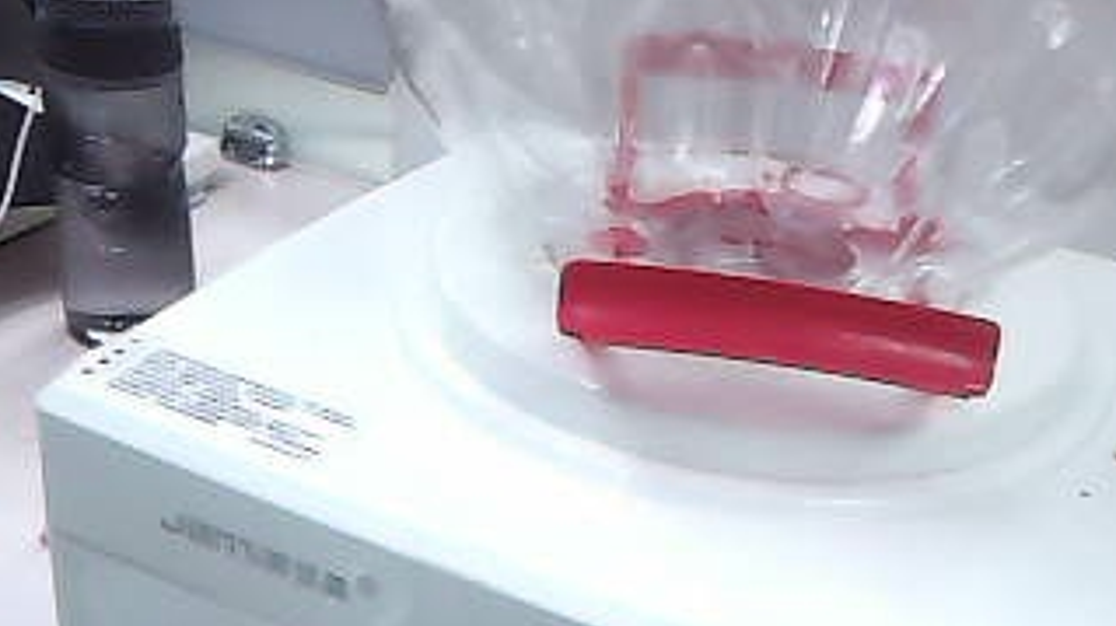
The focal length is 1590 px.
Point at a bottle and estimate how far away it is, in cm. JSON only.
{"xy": [106, 12], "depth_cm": 77.8}
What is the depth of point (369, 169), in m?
1.100
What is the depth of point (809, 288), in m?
0.388
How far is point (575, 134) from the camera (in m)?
0.378
